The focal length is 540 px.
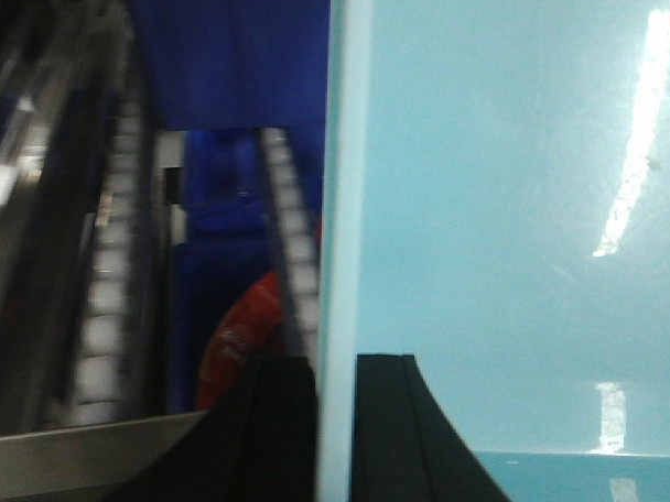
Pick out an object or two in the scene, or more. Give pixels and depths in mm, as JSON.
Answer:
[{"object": "pale blue bin", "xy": [499, 211], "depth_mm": 198}]

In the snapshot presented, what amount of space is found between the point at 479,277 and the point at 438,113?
0.06 m

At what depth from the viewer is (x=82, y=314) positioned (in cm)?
43.1

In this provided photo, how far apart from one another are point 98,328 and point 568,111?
371 mm

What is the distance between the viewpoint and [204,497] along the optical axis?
0.07 meters

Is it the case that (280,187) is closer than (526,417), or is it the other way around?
(526,417)

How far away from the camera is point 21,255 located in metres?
0.45

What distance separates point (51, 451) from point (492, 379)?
263mm

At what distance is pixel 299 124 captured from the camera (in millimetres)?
666

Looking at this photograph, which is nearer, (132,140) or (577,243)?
(577,243)

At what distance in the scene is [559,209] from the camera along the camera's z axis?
0.646 feet

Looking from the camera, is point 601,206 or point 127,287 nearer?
point 601,206

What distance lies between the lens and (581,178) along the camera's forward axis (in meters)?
0.19

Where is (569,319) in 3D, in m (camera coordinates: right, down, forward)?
(0.088, 0.026, 0.209)

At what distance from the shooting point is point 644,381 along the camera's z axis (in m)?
0.21

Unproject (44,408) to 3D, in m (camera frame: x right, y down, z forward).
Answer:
(-0.191, 0.104, 0.360)

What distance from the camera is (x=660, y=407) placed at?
0.22 metres

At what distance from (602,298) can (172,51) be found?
1.666 ft
